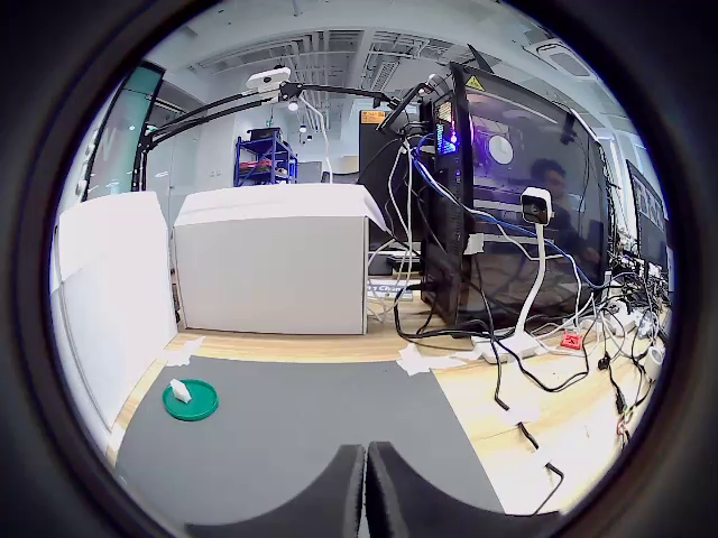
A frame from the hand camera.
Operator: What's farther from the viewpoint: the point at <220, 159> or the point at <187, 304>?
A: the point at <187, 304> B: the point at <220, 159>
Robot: B
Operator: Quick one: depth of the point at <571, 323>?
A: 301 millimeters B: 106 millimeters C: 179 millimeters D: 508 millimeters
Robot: D
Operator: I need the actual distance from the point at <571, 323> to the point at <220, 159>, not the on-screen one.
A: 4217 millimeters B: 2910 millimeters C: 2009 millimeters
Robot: A
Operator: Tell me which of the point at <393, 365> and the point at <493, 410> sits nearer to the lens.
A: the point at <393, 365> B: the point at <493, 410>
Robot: B
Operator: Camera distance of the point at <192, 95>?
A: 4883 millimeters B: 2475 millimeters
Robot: B
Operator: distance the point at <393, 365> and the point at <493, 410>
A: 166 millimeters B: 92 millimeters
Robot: A
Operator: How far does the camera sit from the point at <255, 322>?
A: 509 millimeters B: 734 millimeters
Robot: A
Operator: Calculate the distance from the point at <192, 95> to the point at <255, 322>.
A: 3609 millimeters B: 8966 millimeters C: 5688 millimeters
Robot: A
